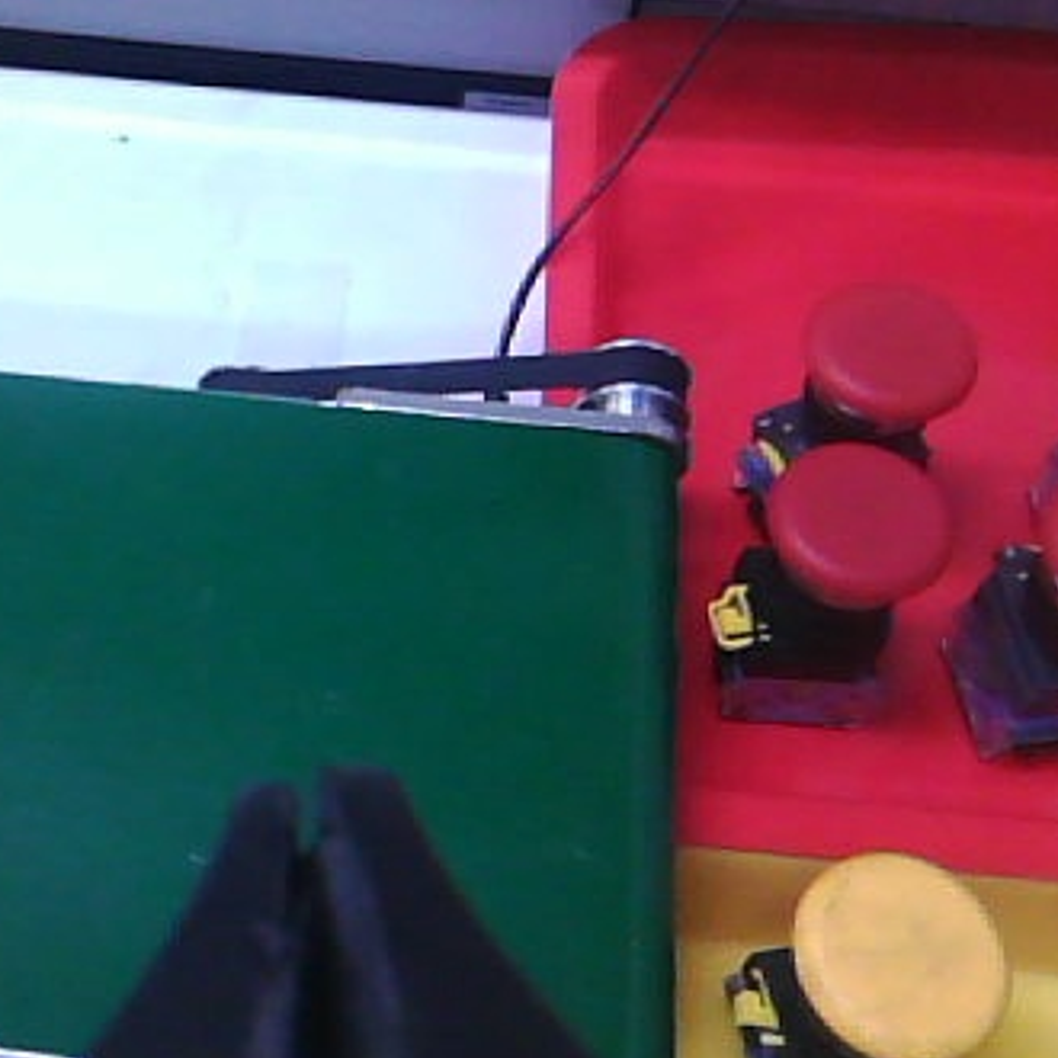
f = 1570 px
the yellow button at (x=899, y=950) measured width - 36 mm
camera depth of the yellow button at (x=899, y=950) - 286 mm
